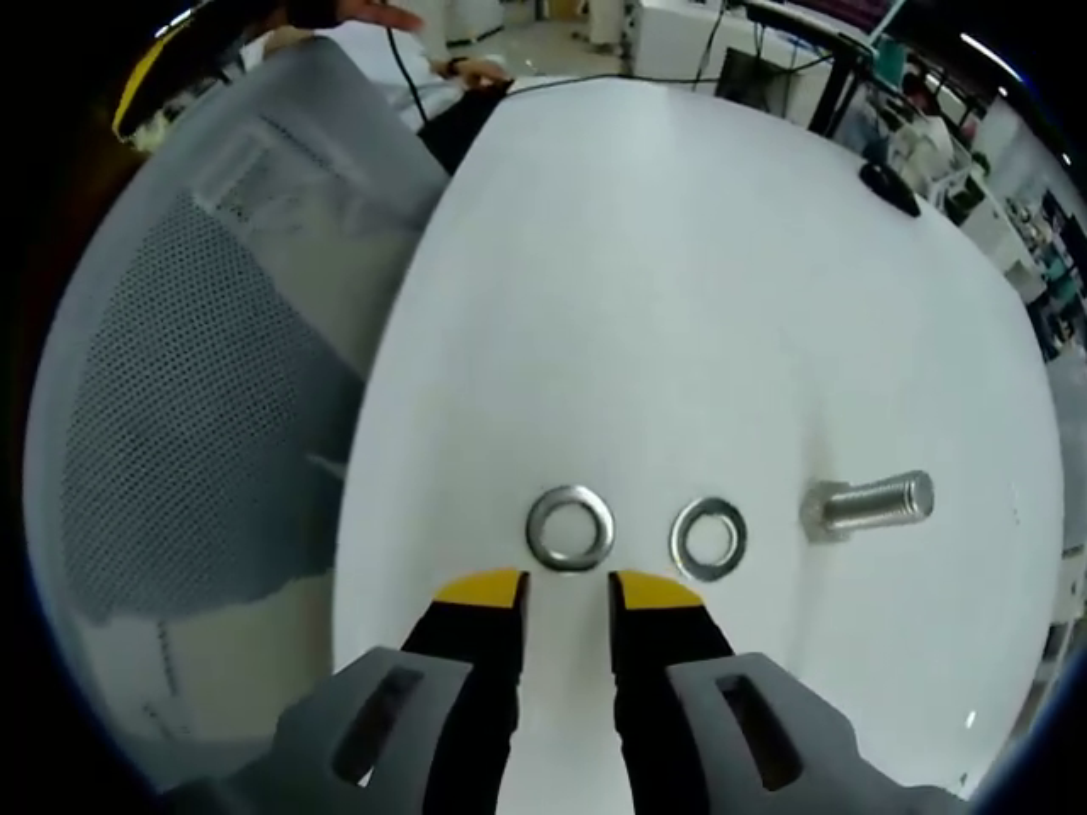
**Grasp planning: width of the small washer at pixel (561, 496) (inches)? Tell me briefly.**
The physical width of the small washer at pixel (561, 496) comes out to 1.4 inches.

